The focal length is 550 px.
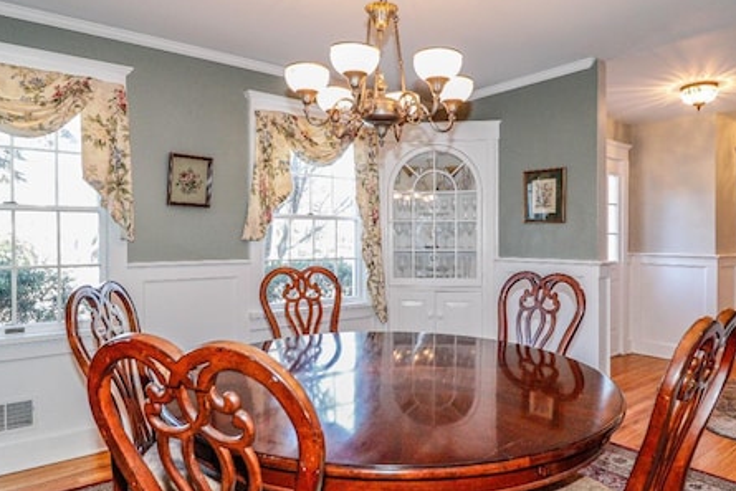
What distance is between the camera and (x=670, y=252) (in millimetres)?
5606

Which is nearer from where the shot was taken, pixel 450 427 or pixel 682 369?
pixel 682 369

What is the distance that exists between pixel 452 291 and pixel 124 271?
7.92ft

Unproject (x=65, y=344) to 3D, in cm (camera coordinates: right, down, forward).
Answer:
(-169, 56, 305)

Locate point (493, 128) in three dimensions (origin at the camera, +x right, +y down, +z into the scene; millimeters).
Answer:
(972, -902, 4371)

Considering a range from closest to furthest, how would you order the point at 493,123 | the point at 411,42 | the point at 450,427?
the point at 450,427 < the point at 411,42 < the point at 493,123

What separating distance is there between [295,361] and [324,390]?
0.41 m

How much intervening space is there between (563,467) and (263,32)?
289 cm

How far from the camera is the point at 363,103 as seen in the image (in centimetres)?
210

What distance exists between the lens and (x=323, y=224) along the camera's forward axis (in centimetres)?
422

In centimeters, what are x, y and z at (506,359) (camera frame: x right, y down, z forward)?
(53, 44, 211)

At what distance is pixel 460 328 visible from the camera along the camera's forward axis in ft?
14.4

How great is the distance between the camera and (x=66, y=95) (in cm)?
302

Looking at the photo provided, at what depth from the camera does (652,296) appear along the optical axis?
573 centimetres

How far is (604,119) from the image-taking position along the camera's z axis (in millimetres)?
3800

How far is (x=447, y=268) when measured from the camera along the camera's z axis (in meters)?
4.46

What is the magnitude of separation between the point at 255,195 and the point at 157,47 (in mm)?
1052

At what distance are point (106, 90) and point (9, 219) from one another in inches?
34.8

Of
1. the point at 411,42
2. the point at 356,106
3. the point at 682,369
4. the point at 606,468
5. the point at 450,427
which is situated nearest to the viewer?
the point at 682,369

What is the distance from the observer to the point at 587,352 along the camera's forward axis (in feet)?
12.4

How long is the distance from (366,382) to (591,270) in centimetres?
249

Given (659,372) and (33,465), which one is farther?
(659,372)

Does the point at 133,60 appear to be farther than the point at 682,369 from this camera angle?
Yes
